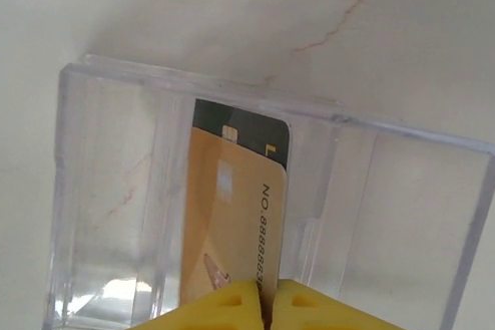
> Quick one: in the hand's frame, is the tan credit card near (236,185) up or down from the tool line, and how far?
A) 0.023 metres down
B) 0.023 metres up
B
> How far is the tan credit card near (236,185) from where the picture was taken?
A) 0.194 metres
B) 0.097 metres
B
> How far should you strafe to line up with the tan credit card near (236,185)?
0.008 metres to the left.
